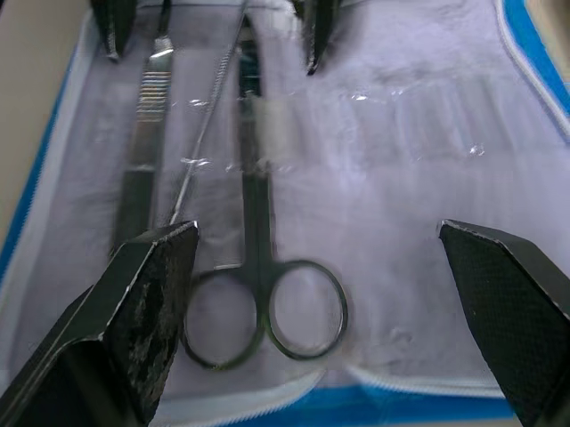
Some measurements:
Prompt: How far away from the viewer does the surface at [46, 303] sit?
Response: around 0.09 m

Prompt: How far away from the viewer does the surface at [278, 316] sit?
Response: around 0.09 m

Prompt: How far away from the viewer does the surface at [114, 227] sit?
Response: around 0.10 m

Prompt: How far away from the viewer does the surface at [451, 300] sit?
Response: around 0.09 m

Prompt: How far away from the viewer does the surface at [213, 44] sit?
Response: around 0.13 m

